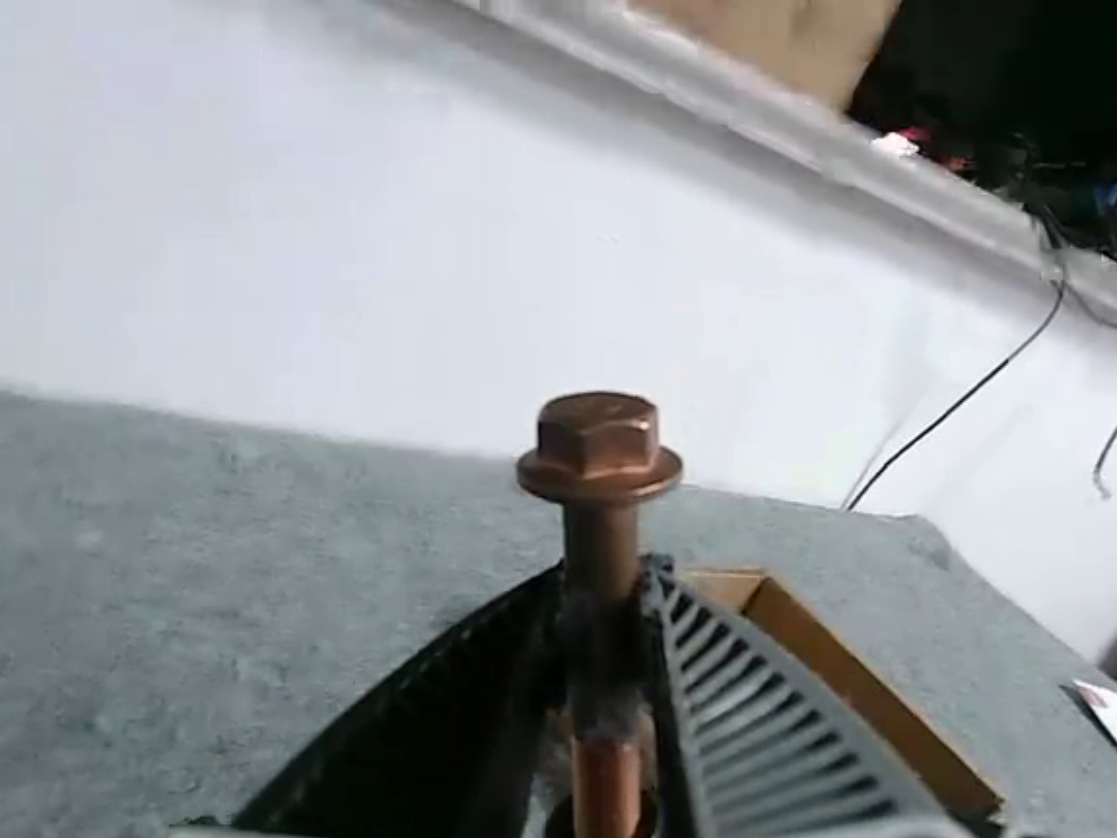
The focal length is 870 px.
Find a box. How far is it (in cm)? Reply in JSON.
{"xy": [748, 592], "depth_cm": 44.7}
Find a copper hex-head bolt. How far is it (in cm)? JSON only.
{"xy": [597, 461], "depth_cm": 10.7}
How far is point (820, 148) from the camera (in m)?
0.532
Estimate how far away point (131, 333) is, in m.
0.419
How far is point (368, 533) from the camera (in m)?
0.421
